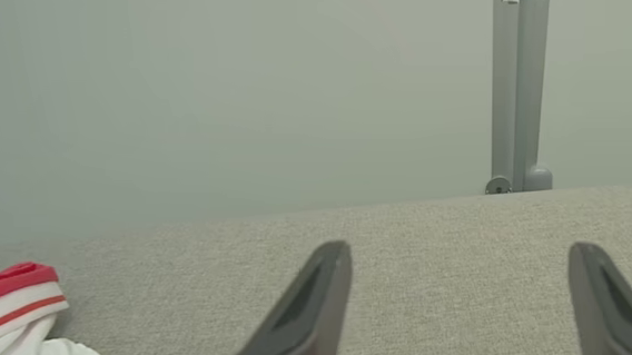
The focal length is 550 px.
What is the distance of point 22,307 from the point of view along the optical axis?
0.982 feet

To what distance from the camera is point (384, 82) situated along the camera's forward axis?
68.0 cm

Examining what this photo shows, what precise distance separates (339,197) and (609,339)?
675mm

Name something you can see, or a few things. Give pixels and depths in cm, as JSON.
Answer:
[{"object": "plain pale grey-green wall", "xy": [63, 16], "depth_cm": 67.7}, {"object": "grey metal upright post", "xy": [519, 16], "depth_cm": 64.6}]

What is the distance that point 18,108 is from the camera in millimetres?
723

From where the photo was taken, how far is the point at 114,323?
326 millimetres

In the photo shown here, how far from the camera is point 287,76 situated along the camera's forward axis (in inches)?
27.00

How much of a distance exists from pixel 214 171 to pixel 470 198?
1.356ft

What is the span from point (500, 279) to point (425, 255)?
55 millimetres

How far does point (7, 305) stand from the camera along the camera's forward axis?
0.294 m

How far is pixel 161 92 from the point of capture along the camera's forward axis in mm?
705

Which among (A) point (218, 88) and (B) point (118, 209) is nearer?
(A) point (218, 88)

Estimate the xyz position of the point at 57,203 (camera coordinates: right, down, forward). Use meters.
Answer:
(-0.321, 0.035, 0.774)

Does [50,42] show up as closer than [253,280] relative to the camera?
No

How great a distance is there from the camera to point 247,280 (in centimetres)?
34.4

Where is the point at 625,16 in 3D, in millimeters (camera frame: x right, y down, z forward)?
(383, -207, 632)

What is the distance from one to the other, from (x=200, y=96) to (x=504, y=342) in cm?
53.4

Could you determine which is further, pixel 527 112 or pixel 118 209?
pixel 118 209
